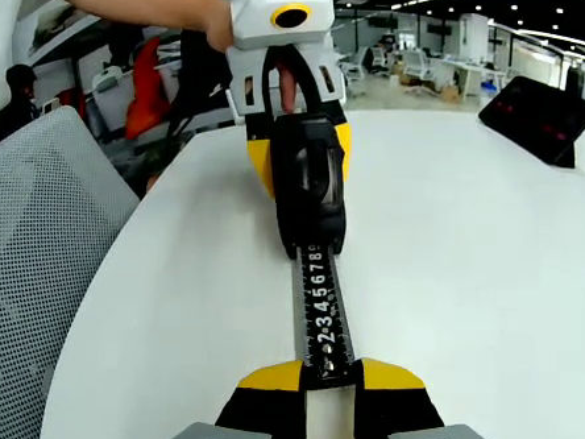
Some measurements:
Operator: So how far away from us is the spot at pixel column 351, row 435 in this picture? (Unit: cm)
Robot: around 10 centimetres
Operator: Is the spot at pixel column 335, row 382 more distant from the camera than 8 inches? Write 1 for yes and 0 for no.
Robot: 0
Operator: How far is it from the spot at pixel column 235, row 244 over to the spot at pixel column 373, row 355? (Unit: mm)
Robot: around 134 millimetres
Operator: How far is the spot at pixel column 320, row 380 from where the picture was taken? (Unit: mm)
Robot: around 108 millimetres
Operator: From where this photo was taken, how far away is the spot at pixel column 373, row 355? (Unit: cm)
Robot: around 13 centimetres
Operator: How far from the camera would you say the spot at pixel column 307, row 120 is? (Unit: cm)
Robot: around 17 centimetres
